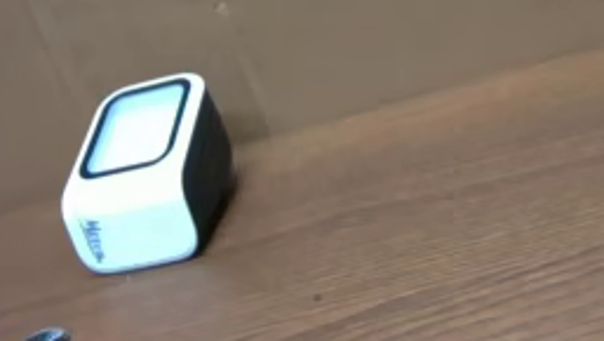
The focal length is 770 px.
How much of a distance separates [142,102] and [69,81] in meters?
0.128

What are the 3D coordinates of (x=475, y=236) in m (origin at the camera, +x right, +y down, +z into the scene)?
(0.102, 0.038, 0.438)

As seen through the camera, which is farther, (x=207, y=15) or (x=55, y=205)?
(x=55, y=205)

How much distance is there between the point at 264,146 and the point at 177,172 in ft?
0.489

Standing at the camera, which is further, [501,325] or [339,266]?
[339,266]

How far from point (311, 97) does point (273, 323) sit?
25.8 centimetres

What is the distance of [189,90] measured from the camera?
1.872 ft

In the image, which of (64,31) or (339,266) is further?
(64,31)

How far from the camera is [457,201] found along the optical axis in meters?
0.477

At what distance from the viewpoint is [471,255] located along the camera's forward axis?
42.4 cm

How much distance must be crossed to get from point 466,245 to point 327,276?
84 millimetres

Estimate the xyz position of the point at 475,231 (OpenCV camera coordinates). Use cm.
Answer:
(10.3, 3.6, 44.3)

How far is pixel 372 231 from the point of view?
0.485m

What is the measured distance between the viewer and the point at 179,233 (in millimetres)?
528

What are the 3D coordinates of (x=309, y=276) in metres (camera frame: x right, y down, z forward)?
(0.007, 0.062, 0.469)

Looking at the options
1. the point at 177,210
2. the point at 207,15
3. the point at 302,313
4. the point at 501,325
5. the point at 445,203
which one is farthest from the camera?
the point at 207,15

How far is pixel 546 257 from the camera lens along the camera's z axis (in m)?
0.397

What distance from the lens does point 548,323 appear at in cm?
35.7

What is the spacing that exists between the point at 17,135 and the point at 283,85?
23.8 centimetres

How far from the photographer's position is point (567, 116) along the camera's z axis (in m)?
0.514

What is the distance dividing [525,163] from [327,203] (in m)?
0.139

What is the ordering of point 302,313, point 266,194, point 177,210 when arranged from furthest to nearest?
point 266,194, point 177,210, point 302,313

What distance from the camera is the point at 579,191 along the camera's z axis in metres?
0.434
